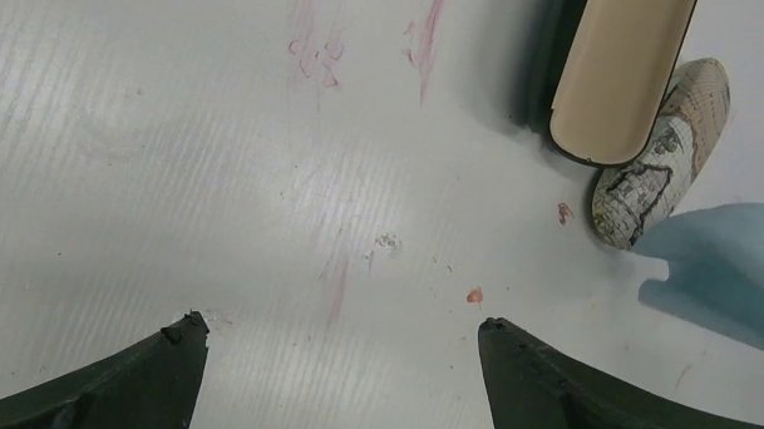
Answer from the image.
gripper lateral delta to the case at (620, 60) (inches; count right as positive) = 6.6
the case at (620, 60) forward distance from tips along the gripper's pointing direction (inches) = 8.5
